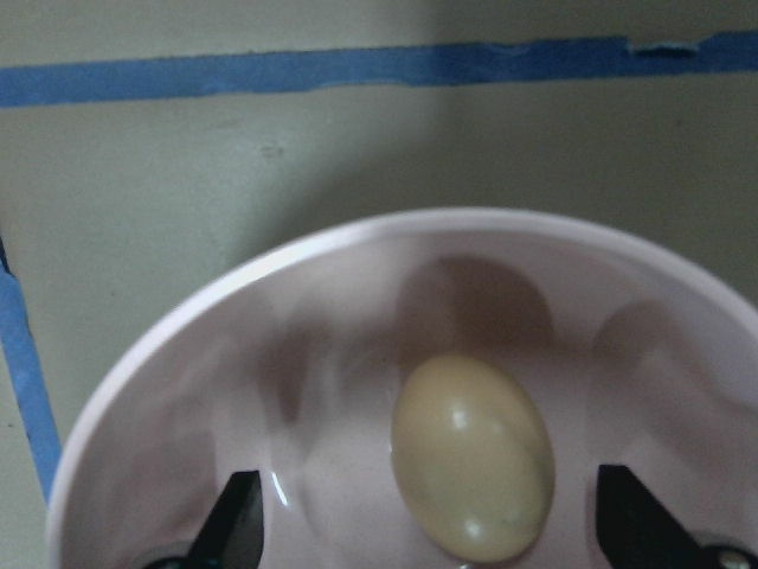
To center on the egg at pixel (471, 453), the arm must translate right.
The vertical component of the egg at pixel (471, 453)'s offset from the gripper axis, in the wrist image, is 18 mm up.
